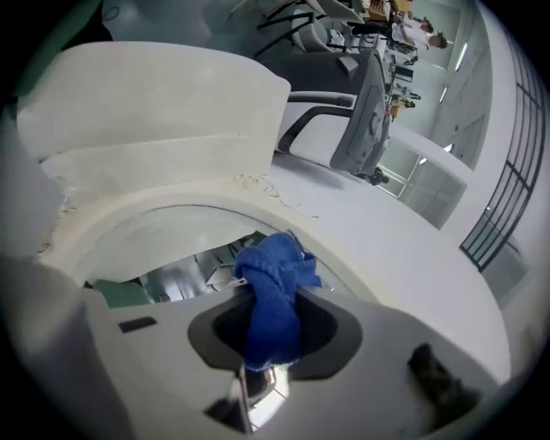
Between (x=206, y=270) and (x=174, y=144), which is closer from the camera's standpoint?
(x=174, y=144)

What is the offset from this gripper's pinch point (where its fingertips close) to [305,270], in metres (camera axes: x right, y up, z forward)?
(0.031, 0.010, 0.000)

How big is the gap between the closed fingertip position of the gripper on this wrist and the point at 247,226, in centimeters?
21.0

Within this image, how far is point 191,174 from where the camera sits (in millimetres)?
333

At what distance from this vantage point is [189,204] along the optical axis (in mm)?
271

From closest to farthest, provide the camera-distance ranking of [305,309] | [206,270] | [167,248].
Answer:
[305,309] < [167,248] < [206,270]

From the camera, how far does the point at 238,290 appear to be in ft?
0.283

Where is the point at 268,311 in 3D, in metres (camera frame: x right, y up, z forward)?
(-0.006, -0.064, 0.080)

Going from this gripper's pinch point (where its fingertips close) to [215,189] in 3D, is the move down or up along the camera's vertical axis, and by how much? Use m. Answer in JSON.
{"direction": "up", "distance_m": 0.133}

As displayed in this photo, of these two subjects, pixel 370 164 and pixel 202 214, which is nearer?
pixel 202 214

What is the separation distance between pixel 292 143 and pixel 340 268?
2.453ft

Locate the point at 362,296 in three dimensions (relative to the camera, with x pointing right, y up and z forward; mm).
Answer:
(139, -123, 172)

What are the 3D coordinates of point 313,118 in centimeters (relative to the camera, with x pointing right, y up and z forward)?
(18.3, 52.1, 54.6)

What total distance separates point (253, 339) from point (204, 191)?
0.303 metres

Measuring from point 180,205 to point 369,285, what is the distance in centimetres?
41.3

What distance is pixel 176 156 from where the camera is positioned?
0.277 meters

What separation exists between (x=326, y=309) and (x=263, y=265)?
5.3cm

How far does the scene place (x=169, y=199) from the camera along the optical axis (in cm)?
24.0

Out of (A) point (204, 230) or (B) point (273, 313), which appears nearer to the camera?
(B) point (273, 313)

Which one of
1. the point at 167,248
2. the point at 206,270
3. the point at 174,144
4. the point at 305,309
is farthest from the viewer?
the point at 206,270

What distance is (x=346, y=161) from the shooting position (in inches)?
23.34

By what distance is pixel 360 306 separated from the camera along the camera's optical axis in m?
0.059

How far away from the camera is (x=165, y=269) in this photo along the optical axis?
66.57 inches

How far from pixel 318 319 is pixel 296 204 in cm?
29.9

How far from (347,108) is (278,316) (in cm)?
72.8

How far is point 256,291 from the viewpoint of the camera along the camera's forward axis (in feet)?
0.287

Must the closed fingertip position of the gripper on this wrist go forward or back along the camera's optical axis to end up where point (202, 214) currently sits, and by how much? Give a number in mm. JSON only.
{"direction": "forward", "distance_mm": 183}
